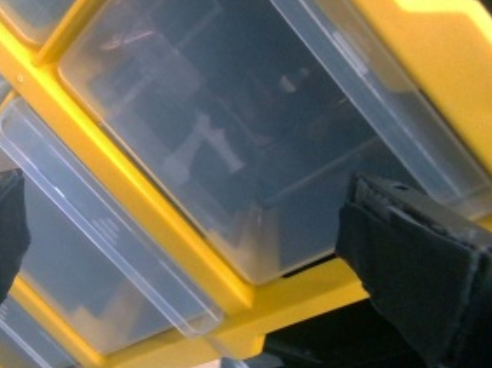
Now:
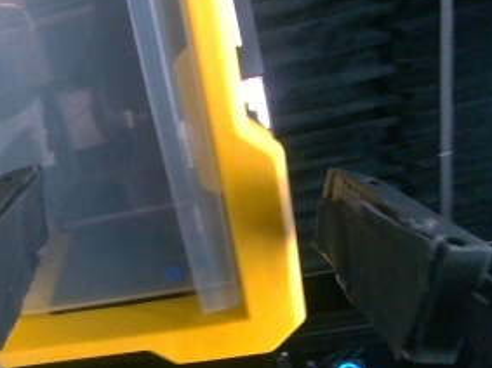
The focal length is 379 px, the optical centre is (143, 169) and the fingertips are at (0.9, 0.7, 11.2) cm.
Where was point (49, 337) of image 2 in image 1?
[288, 298]
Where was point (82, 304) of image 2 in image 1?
[308, 261]
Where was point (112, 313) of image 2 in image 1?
[339, 262]
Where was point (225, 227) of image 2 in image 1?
[443, 124]
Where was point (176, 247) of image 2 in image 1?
[395, 170]
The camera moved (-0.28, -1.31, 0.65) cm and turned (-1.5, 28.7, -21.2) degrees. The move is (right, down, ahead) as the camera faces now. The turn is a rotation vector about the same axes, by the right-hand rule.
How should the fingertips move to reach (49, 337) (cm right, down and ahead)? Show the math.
Same point in image 1: (288, 298)
Lens distortion: small
Corrected for the turn = (288, 298) rotated by (1.5, -28.7, 21.2) degrees = (43, 291)
Parallax in y = 291 - 337 = -46 px
Pixels from centre = 291 - 169 = 122 px
Depth = (focal length * move down - pixels from centre * move ahead) / parallax = (379 * (-1.31) - 122 * 0.65) / (-46) = (-496.49 - 79.3) / (-46) = -575.79 / (-46) = 12.5 cm
Right of the camera = (x - centre x) * depth / focal length = (49 - 143) * 12.5 / 379 = -3.1 cm
Down from the camera = (y - centre y) * depth / focal length = (337 - 169) * 12.5 / 379 = 5.5 cm
From the fingertips = (right, down, depth) - fingertips = (-3.1, 5.5, 12.5) - (0.9, 0.7, 11.2) = (-4.0, 4.8, 1.3) cm
Between the fingers? no
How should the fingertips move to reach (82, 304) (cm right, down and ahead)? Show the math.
Same point in image 1: (308, 261)
Lens distortion: small
Corrected for the turn = (308, 261) rotated by (1.5, -28.7, 21.2) degrees = (73, 261)
Parallax in y = 261 - 304 = -43 px
Pixels from centre = 261 - 169 = 92 px
Depth = (focal length * move down - pixels from centre * move ahead) / parallax = (379 * (-1.31) - 92 * 0.65) / (-43) = (-496.49 - 59.8) / (-43) = -556.29 / (-43) = 12.9 cm
Right of the camera = (x - centre x) * depth / focal length = (82 - 143) * 12.9 / 379 = -2.1 cm
Down from the camera = (y - centre y) * depth / focal length = (304 - 169) * 12.9 / 379 = 4.6 cm
From the fingertips = (right, down, depth) - fingertips = (-2.1, 4.6, 12.9) - (0.9, 0.7, 11.2) = (-3.0, 3.9, 1.7) cm
Between the fingers? no
